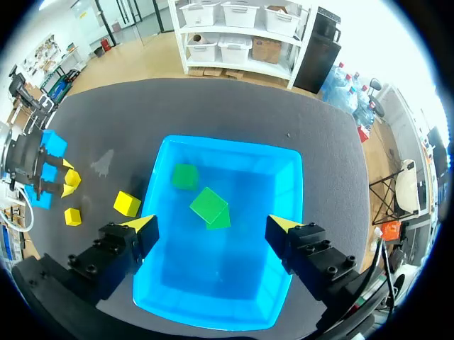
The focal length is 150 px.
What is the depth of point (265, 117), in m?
0.264
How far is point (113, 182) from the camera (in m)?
0.234
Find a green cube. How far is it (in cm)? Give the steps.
Pixel: (208, 205)
Endpoints: (204, 220), (223, 200)
Size in pixels = √((223 − 204)² + (220 − 200)²) = 28 px
Physical size ≈ 2.8 cm
Distance from the camera = focal length × physical size / size in pixels = 150 × 2.8 / 28 = 15.0 cm
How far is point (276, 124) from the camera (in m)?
0.258
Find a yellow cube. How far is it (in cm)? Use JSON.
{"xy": [126, 205], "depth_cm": 18.8}
